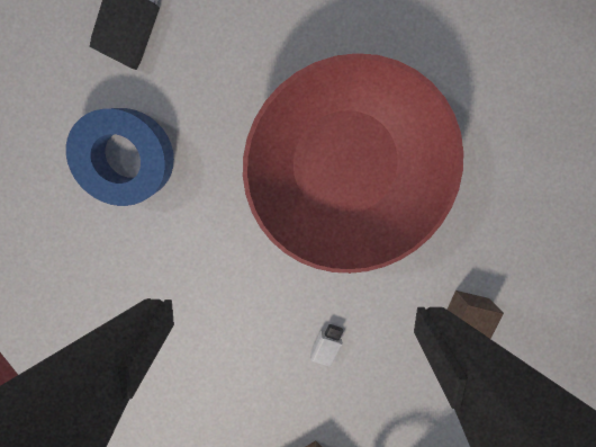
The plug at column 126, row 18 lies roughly 20.8 cm from the fingertips.
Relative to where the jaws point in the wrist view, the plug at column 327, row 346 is 12.3 cm down.
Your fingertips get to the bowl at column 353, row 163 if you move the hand 3.9 cm right, 2.4 cm up and 14.9 cm forward.
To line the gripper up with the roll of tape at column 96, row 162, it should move 13.3 cm left and 2.7 cm up.
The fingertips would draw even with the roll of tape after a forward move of 13.5 cm.
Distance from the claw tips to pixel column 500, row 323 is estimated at 25.7 cm.
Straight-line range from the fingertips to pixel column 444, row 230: 19.4 cm.
